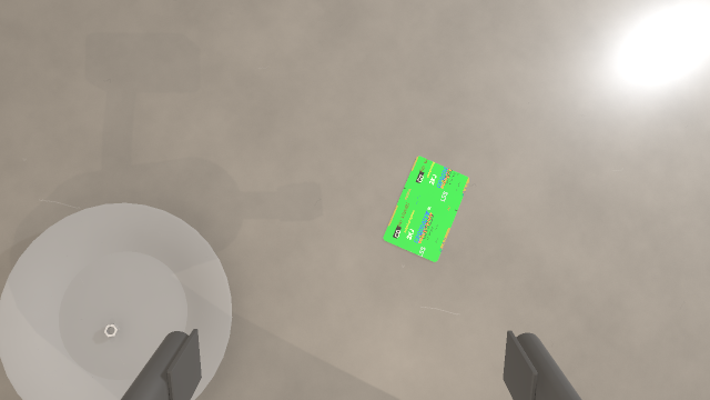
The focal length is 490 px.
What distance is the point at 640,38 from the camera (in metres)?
0.49

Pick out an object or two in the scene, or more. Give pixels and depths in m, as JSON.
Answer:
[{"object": "card", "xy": [426, 209], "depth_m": 0.450}, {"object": "nut", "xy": [108, 330], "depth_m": 0.414}, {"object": "plate", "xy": [102, 288], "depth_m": 0.420}]

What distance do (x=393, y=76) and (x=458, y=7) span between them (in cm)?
9.8

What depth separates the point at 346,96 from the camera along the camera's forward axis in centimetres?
46.1

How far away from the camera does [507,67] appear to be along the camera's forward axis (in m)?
0.47

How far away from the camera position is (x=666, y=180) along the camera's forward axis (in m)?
0.47

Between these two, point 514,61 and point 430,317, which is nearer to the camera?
point 430,317

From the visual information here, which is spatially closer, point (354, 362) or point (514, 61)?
point (354, 362)

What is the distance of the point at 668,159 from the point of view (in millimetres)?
471

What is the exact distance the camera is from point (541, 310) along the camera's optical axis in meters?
0.44

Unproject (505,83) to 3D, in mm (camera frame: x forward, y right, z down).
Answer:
(472, 146, -112)

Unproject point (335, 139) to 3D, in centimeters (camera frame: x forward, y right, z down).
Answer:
(45.4, -1.8, -5.6)

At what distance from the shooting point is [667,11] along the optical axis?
0.49 m

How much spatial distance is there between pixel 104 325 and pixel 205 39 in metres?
0.27

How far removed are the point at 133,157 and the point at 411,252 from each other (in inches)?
10.48

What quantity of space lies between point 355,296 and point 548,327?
0.584ft

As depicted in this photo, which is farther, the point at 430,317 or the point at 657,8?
the point at 657,8

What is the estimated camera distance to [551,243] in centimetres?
45.3
